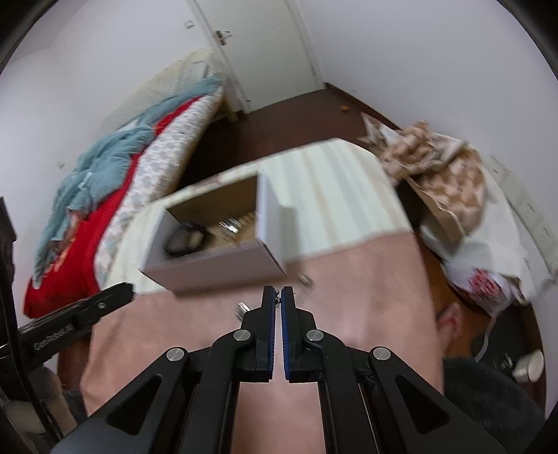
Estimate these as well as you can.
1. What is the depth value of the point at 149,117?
158.1cm
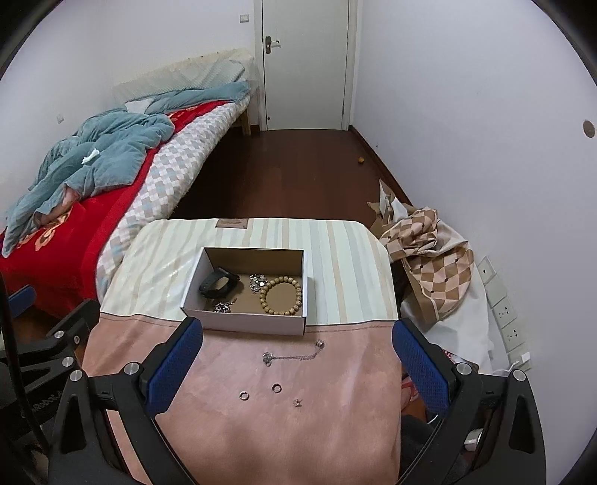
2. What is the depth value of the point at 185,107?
139.4cm
